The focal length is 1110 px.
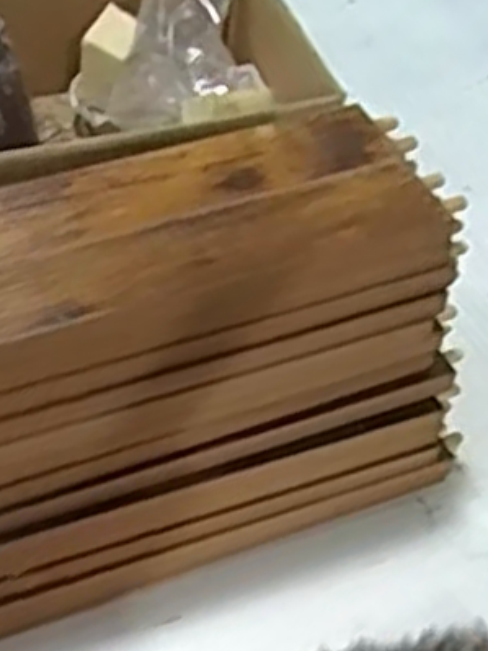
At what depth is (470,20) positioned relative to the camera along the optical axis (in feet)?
3.659

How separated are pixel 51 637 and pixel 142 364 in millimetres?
179

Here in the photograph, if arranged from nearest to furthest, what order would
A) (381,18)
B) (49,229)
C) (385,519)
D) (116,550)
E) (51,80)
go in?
(49,229) → (116,550) → (385,519) → (51,80) → (381,18)

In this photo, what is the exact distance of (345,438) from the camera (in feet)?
2.047

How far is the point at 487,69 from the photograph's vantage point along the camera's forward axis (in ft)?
3.430

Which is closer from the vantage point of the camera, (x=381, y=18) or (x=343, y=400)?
(x=343, y=400)

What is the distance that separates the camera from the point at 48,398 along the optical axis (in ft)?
1.716

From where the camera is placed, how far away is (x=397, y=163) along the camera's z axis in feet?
1.940

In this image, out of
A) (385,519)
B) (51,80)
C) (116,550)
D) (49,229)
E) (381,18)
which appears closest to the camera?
(49,229)

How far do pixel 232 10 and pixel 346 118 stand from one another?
32.0cm

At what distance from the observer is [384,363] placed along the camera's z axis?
604mm

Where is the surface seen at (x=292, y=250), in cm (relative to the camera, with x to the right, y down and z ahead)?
(2.3, -3.6, 54.5)

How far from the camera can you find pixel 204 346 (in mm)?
547

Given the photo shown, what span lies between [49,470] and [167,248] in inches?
4.94

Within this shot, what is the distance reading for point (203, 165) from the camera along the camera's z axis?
0.588 meters

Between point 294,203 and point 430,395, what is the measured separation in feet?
0.476

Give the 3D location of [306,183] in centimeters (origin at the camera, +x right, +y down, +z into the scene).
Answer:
(3.1, -7.2, 57.8)

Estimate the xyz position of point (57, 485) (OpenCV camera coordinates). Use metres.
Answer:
(-0.095, 0.082, 0.558)

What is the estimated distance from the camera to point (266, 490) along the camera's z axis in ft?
2.037

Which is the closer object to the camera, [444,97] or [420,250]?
[420,250]

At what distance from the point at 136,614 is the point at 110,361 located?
0.177 meters

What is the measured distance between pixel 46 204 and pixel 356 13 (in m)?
0.627

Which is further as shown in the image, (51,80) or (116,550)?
(51,80)
